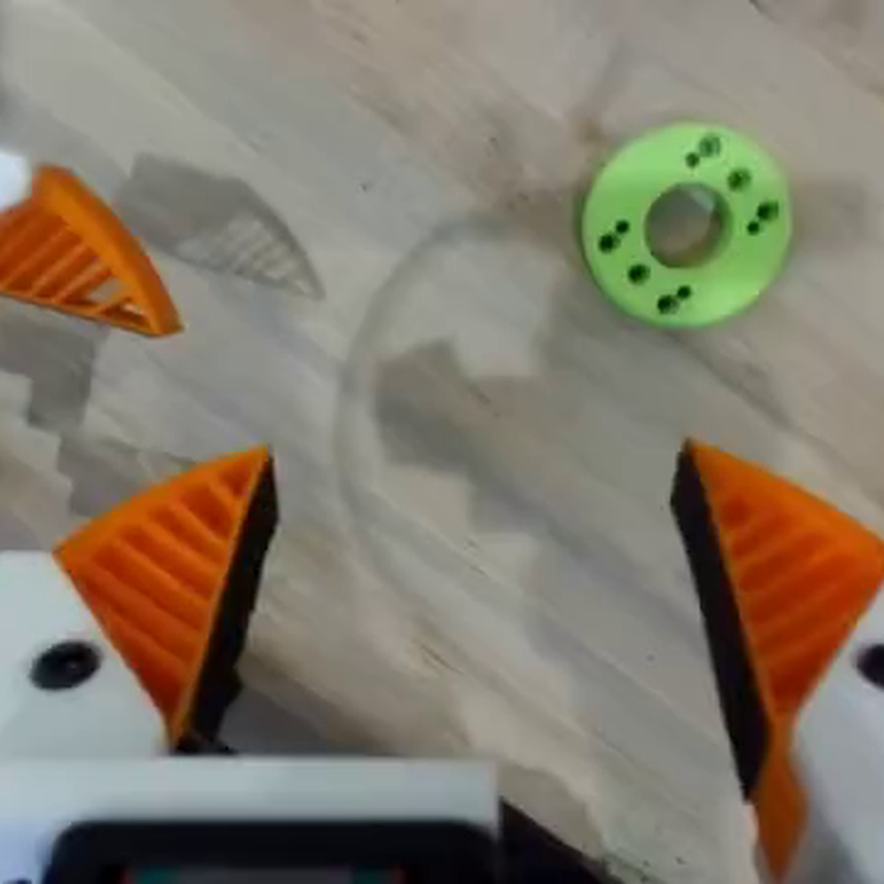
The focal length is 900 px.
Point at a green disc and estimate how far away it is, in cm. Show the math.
Pixel: (693, 160)
Edge pixels: (583, 224), (789, 224)
Span in the image = 789 − 583 = 206 px
Physical span ≈ 8.9 cm
Depth = focal length × physical span ÷ span in the image = 900 × 8.9 ÷ 206 = 38.9 cm
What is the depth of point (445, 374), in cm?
43.3
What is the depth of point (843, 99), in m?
0.395
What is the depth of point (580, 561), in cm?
44.9
